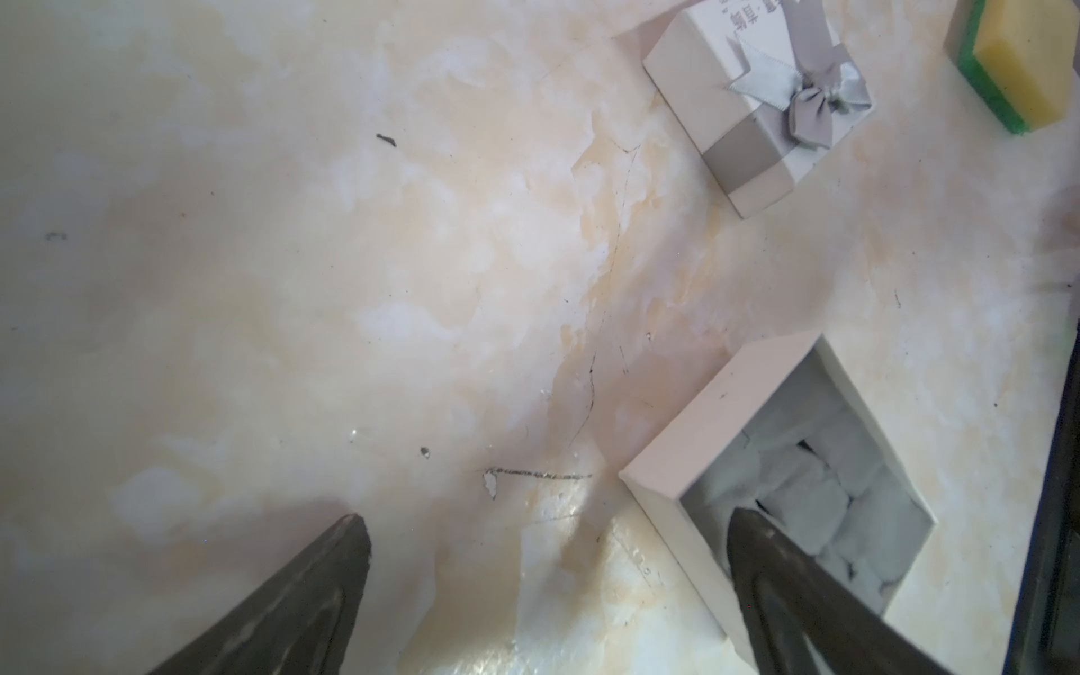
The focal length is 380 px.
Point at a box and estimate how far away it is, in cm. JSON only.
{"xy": [714, 38], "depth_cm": 13.9}
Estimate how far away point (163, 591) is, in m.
0.086
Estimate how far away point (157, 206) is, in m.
0.096
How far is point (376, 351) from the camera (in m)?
0.108
